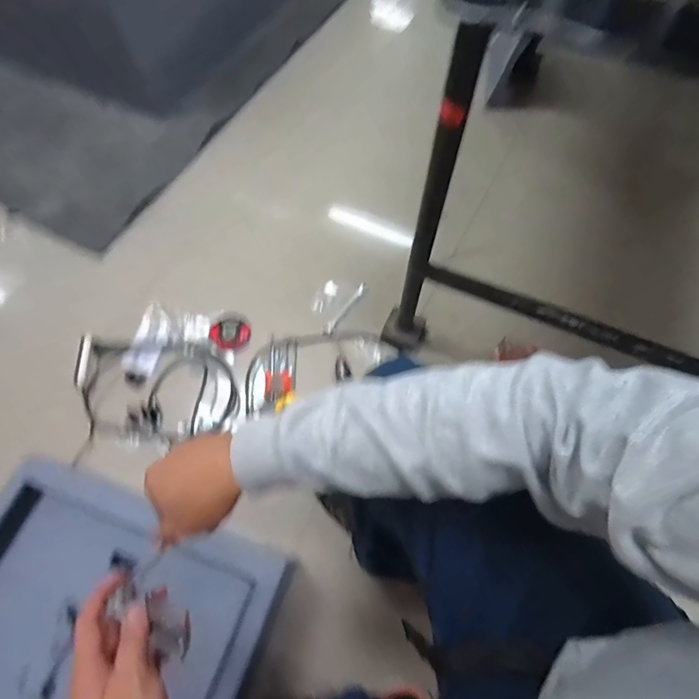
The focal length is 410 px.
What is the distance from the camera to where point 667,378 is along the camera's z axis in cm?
22.1

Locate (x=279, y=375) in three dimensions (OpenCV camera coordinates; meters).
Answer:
(-0.147, 0.054, 0.873)

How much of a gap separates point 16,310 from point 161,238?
1.136 ft

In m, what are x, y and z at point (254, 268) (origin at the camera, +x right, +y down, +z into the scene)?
(-0.251, -0.215, 1.096)

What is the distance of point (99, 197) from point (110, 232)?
99 millimetres

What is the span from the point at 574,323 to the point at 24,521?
90.1cm

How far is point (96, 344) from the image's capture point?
34.95 inches

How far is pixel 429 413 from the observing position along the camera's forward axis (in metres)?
0.269

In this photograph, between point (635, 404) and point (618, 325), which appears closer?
point (635, 404)

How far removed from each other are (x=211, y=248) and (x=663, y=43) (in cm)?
96.2

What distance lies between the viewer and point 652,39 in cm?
30.6

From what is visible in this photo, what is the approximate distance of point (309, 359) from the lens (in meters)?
0.884

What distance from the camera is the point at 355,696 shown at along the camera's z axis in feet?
1.755

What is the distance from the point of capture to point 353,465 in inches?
11.18

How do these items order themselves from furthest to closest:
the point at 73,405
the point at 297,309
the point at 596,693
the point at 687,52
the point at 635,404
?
the point at 297,309 → the point at 73,405 → the point at 687,52 → the point at 596,693 → the point at 635,404

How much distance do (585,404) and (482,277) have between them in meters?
1.120

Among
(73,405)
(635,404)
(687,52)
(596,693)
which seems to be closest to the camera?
(635,404)

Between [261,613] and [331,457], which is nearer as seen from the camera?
[331,457]

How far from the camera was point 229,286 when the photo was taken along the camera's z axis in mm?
1074

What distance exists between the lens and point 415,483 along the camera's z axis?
0.278m

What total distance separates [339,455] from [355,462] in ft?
0.041

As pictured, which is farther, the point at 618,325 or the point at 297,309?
the point at 618,325

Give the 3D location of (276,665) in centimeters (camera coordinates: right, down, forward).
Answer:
(-11.7, 50.6, 66.5)
